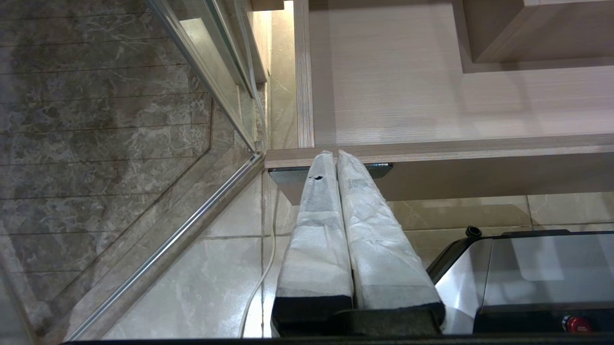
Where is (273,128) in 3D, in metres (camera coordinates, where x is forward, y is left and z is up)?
(0.724, 0.077, 0.110)

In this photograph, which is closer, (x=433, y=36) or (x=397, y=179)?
(x=397, y=179)

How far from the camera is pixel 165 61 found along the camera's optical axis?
0.763m

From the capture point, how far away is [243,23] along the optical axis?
516 millimetres

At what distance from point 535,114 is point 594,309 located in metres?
0.266

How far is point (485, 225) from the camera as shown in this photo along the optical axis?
657 millimetres

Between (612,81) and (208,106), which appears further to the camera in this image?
(208,106)

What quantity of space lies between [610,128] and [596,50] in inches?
4.45

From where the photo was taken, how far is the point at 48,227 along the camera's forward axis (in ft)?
2.184

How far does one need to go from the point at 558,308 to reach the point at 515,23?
1.190 feet

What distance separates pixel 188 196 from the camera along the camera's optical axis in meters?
0.671

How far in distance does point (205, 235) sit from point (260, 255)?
126mm

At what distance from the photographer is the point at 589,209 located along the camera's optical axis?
65.4 cm

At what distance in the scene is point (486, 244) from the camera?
41.5 centimetres

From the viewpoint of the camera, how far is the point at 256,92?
69.4 cm

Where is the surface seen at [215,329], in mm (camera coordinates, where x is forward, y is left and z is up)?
(620, 183, -311)

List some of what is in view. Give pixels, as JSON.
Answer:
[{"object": "thin white cable", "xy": [269, 264]}]

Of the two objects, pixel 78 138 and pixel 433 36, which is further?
pixel 78 138
